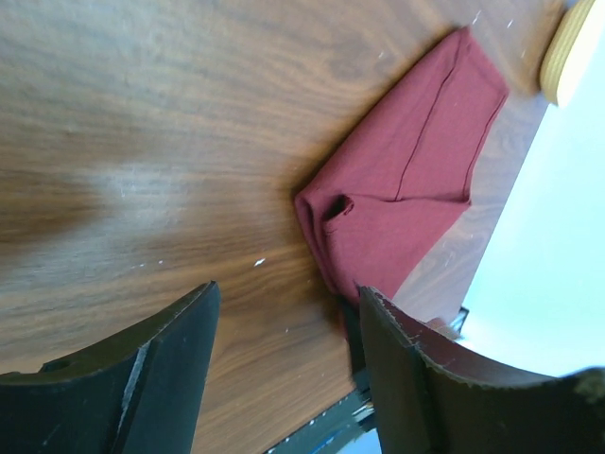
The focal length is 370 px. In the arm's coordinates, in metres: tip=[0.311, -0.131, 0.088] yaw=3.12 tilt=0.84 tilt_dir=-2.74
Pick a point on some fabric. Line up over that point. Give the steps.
Fabric: at (391, 191)
Going straight down, the gripper lands at: (186, 222)
Offset right in the image ≈ 0.203 m
Offset up in the image ≈ -0.047 m, ignoring height (the point only appears above the landing spot because of the viewpoint)
Image right, in the arm's axes = (cos(yaw), sin(yaw)) = (cos(3.12), sin(3.12)) = (-1.000, 0.022)
Image up, in the arm's axes = (-sin(yaw), cos(yaw)) = (-0.022, -1.000)
Move = offset right * image right + offset up * image up = 0.203 * (-1.000, 0.022) + (-0.047) * (-0.022, -1.000) = (-0.202, 0.051) m
New position = tip + move = (0.311, -0.131) + (-0.202, 0.051) = (0.109, -0.080) m
Distance to move = sqrt((-0.202)^2 + 0.051^2) = 0.208 m
Lined up before the move (within 0.02 m)? 0.208 >= 0.02, so no
